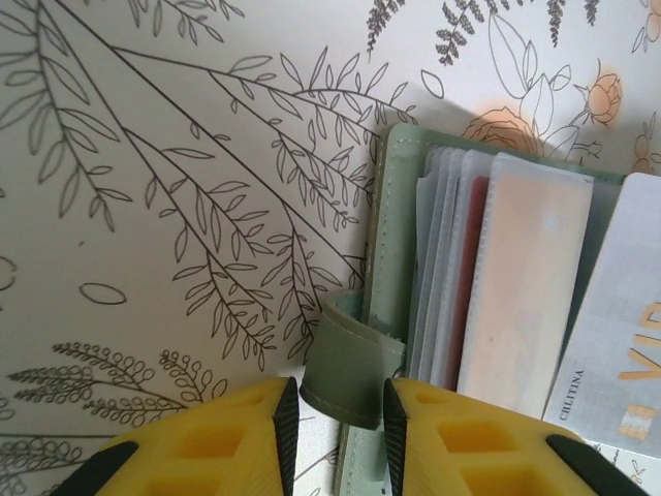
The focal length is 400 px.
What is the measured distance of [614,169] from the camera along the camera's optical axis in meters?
0.148

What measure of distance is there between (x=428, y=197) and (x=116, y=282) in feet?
0.226

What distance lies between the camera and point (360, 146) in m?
0.097

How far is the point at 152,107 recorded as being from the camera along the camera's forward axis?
2.93 inches

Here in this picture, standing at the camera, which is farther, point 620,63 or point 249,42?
point 620,63

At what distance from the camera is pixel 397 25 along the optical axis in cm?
9.6

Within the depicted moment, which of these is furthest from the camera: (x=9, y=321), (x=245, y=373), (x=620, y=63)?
(x=620, y=63)

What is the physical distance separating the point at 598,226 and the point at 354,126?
8.5cm

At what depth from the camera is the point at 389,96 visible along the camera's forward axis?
0.321 feet

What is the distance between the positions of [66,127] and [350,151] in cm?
5.7

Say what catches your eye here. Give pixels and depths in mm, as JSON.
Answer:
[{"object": "pale orange-yellow card", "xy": [527, 279], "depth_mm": 103}, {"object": "red card", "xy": [468, 250], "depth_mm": 93}, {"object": "white card", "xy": [620, 341], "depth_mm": 125}, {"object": "holder", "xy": [398, 227], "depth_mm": 102}]

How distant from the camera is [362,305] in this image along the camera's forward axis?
104 millimetres

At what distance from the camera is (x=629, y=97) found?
14.5 cm

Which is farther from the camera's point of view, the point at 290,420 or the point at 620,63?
the point at 620,63

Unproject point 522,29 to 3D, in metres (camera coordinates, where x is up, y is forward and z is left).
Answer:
(0.063, 0.115, -0.054)

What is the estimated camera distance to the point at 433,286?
0.095 meters

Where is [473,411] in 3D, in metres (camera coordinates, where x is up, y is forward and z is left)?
(-0.029, 0.071, -0.025)

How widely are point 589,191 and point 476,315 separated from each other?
50 mm
